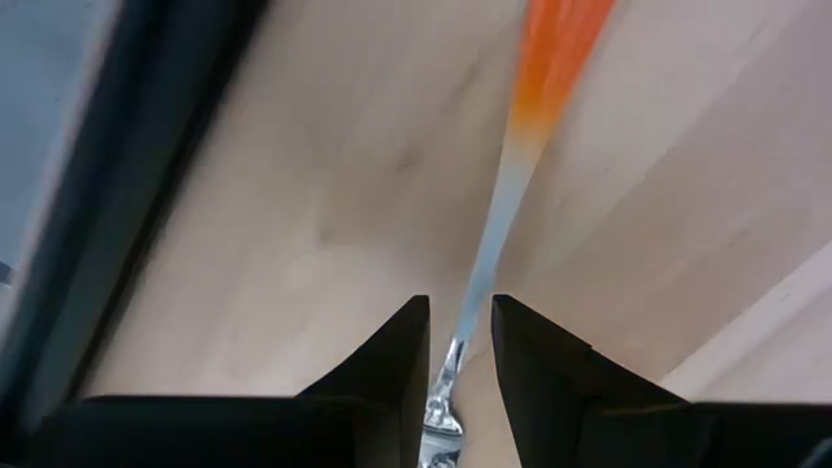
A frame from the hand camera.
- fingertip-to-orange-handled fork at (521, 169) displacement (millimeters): 15 right, 36 up and 8 forward
